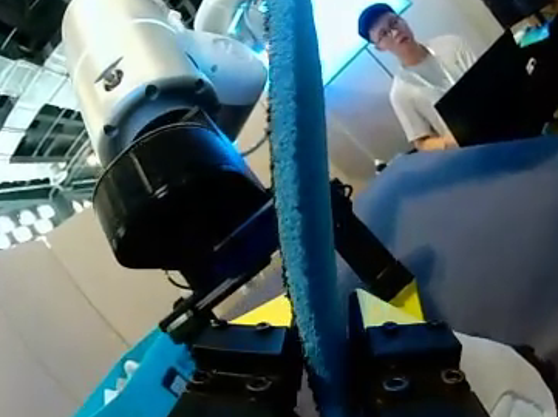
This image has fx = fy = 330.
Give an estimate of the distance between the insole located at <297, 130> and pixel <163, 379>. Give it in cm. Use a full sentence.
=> The segment joining the insole located at <297, 130> and pixel <163, 379> has a length of 49.5 centimetres.
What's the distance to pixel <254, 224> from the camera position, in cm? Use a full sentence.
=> Pixel <254, 224> appears at a camera distance of 16.9 centimetres.
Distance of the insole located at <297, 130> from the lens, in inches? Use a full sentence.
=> The estimated depth of the insole located at <297, 130> from the camera is 2.9 inches.
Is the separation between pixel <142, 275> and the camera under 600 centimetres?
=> Yes.
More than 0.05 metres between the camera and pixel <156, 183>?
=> Yes.
